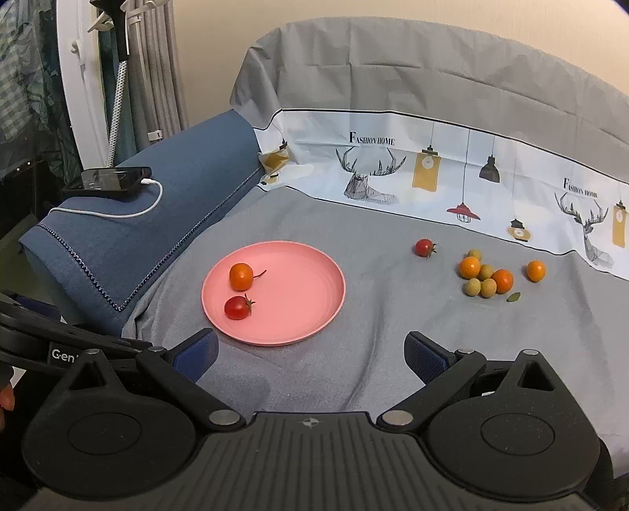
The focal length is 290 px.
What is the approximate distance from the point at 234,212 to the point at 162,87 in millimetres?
706

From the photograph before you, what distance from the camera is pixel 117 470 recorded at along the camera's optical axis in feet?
0.111

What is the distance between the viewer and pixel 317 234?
1.768ft

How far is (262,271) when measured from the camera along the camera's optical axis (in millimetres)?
456

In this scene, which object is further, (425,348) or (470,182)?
(470,182)

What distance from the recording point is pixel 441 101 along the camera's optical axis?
0.582 metres

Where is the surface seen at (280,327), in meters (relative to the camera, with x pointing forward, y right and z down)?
(0.372, -0.041, 0.083)

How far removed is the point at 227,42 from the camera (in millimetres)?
784

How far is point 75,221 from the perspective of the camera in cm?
30.2

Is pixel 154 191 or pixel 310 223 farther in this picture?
pixel 310 223

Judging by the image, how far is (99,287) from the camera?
11.90 inches

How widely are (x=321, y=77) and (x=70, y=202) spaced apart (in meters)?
0.627

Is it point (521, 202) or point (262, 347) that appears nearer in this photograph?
point (262, 347)

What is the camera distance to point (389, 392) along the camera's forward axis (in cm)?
29.7

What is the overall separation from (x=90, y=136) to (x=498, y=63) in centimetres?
137.3

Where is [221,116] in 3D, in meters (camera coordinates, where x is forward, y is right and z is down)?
(0.679, -0.237, -0.386)

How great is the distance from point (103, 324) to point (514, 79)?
0.974m

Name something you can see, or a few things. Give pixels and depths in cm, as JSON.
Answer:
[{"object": "shiny red cherry tomato", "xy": [237, 307], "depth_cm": 37.2}, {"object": "loose red cherry tomato", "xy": [425, 248], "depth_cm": 48.2}, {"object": "small glossy orange citrus fruit", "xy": [241, 276], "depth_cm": 40.8}, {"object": "smooth round pink plastic plate", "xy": [299, 315], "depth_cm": 38.8}, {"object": "grey cloth-covered sofa seat", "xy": [354, 354], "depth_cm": 34.5}]
